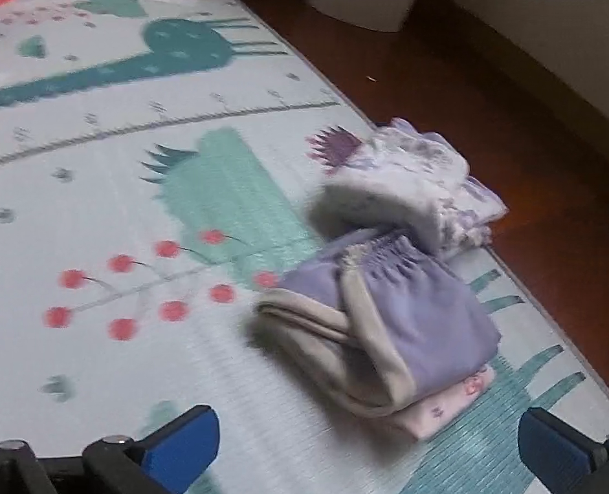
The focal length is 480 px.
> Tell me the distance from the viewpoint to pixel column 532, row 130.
99.2 cm
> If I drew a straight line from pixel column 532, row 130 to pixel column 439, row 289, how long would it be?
72.6 cm
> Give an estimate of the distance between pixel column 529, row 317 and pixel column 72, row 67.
77.3 cm
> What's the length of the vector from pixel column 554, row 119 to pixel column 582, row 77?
14.5 cm
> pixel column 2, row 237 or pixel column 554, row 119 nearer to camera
pixel column 2, row 237
